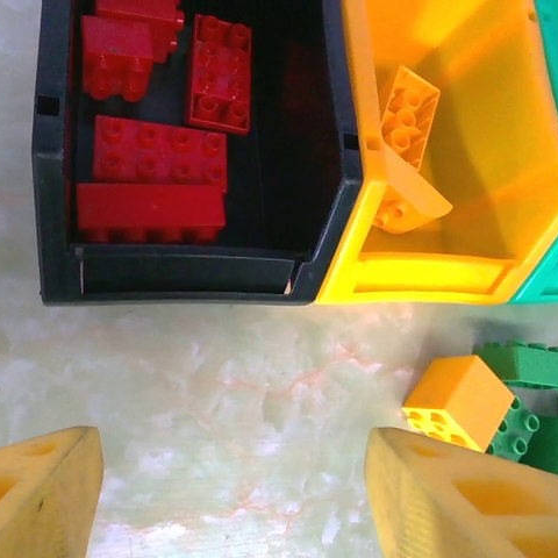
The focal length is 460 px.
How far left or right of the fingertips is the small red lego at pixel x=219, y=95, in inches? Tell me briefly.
0.4 inches to the left, more or less.
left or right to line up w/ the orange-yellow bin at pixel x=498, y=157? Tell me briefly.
Right, I think.
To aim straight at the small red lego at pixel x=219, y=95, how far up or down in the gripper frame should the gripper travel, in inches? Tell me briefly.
About 1.6 inches up.
